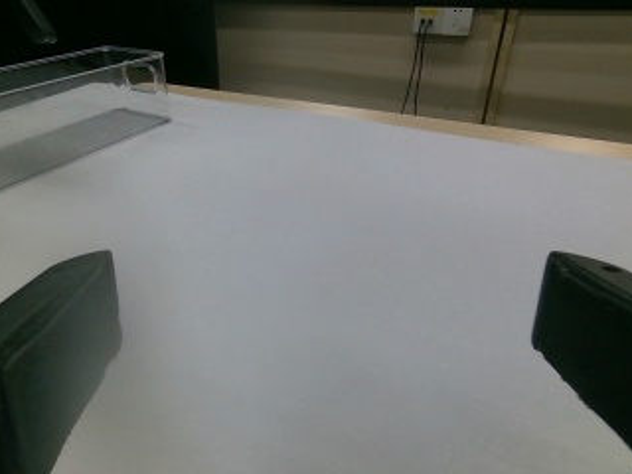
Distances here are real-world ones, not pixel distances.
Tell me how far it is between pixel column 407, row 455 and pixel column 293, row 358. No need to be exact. 6 centimeters
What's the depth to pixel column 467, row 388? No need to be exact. 19 centimeters
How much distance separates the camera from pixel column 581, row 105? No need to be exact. 137 centimeters
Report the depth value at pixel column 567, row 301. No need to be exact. 9 centimeters
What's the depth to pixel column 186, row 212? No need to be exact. 31 centimeters
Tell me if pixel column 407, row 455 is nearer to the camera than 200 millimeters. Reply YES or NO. YES
